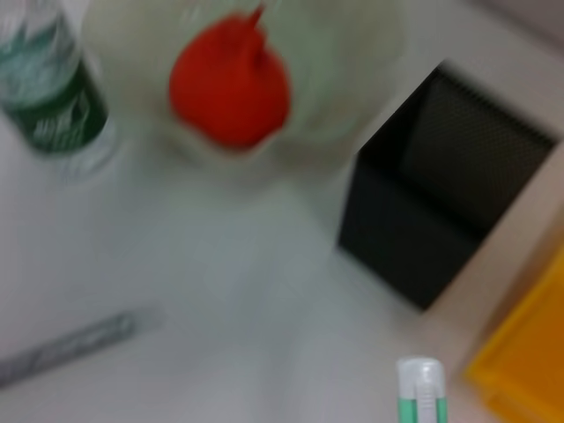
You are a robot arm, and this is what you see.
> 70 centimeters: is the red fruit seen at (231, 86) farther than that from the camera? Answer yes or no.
No
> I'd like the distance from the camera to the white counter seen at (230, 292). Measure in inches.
Around 13.9 inches
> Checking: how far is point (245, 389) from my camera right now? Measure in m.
Around 0.325 meters
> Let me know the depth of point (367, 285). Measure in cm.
Around 35.3 centimeters
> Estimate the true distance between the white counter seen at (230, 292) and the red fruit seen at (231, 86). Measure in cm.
Around 13.4 centimeters
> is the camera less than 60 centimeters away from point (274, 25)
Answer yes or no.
Yes
